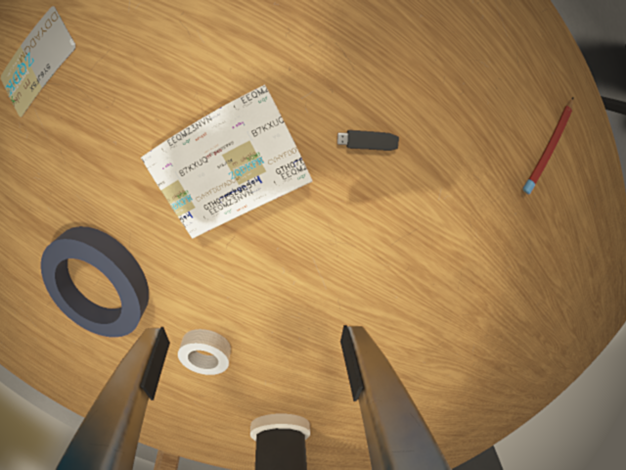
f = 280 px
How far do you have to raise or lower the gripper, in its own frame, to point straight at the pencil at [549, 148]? 3.2in up.
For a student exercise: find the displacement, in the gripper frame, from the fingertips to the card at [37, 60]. 7.1in left / 5.8in up / 4.6in forward.
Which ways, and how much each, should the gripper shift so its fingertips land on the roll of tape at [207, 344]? 2.0in left / 4.6in down / 3.5in forward.
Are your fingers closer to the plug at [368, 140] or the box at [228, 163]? The box.
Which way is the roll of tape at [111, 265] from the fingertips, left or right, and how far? 4.7in left.
